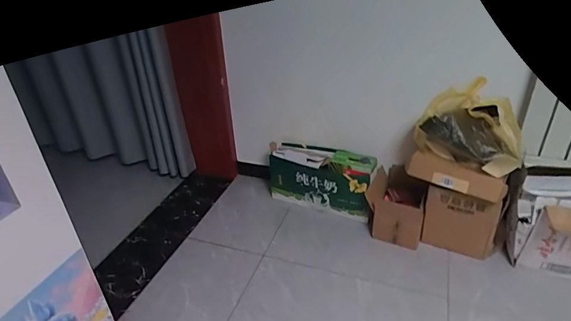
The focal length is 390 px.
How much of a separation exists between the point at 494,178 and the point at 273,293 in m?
0.94

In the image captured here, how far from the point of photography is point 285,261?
165.6cm

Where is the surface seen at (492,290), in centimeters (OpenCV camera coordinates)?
(85.2, 53.4, 160.2)

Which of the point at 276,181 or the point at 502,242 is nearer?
the point at 502,242

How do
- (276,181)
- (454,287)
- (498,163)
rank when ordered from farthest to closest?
(276,181)
(454,287)
(498,163)

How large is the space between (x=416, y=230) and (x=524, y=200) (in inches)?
16.70

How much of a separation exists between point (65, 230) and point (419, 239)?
133.5cm

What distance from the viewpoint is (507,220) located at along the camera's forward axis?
1570 millimetres

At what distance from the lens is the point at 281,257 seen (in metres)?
1.67

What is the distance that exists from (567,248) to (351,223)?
822 mm

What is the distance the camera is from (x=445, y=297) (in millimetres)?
1559

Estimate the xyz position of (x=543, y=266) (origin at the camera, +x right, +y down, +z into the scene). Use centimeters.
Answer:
(101.1, 41.4, 152.8)

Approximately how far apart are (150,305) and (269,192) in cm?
74.7

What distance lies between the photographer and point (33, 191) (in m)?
0.97

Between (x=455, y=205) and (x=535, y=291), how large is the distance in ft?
1.54

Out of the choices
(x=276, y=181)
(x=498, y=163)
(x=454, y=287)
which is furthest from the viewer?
(x=276, y=181)

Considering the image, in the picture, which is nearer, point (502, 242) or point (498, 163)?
point (498, 163)

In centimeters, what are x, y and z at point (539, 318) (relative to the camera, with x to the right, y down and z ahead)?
(99.9, 62.0, 153.2)

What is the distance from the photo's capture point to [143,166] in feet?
6.71

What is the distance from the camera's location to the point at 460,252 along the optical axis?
1663mm

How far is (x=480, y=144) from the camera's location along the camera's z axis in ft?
4.72

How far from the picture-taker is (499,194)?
1.46 m
